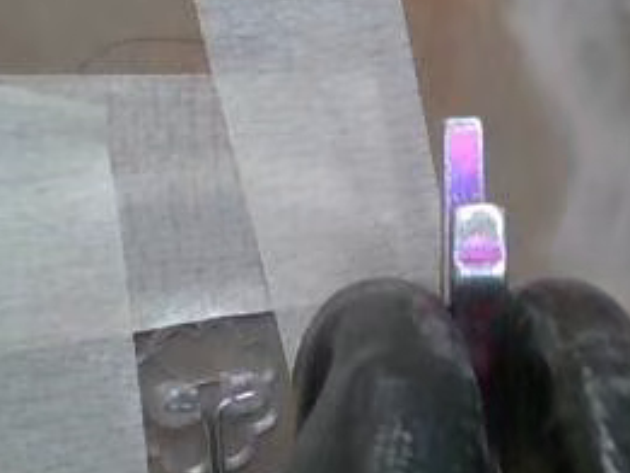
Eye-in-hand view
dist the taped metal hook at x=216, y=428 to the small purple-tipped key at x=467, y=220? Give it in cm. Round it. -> 5 centimeters.
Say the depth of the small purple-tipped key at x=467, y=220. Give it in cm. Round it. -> 11 centimeters.
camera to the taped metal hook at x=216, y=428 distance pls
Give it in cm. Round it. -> 13 centimeters.
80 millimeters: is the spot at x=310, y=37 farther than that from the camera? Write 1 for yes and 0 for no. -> 1
